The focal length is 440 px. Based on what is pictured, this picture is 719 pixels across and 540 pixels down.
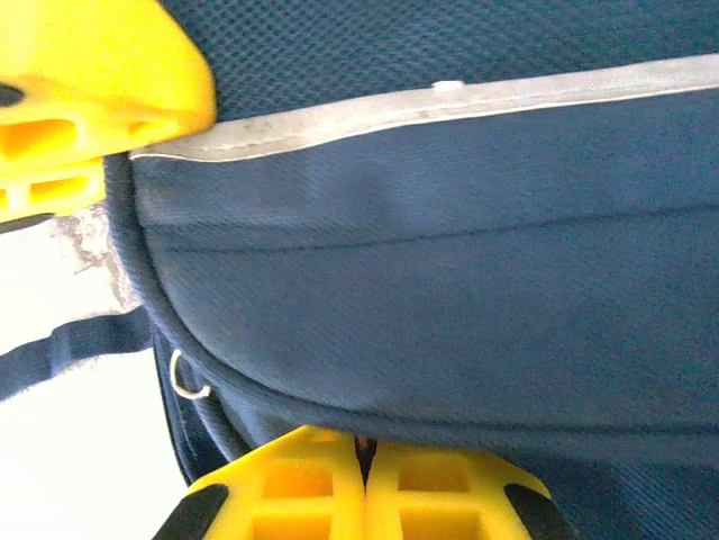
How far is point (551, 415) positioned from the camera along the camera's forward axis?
0.065 m

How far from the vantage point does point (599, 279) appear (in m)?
0.064

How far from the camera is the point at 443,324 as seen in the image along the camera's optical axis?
0.066m

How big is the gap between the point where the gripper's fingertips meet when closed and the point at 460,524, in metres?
0.036

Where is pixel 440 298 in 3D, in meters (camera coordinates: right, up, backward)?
(0.012, -0.004, -0.067)

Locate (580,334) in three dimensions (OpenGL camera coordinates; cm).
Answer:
(3.2, -1.0, -6.5)

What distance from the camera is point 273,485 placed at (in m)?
0.069

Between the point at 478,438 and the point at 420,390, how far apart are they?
0.036 feet

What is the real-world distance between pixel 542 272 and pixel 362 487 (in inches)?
1.62

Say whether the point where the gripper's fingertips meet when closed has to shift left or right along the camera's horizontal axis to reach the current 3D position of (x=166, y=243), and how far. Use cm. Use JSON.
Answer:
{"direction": "left", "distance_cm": 3.2}

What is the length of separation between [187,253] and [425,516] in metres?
0.053

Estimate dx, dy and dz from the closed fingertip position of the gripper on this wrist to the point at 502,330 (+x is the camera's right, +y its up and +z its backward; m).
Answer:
(0.020, 0.027, 0.028)

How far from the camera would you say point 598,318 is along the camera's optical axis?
64 millimetres

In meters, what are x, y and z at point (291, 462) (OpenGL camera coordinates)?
(-0.012, -0.032, -0.072)

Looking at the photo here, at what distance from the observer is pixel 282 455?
0.073 metres

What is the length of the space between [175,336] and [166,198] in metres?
0.022

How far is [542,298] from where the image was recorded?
0.065 m

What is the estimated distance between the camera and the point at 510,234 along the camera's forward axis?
0.066 metres

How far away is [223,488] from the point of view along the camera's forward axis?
0.063 meters

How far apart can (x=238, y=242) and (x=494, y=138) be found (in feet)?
0.139
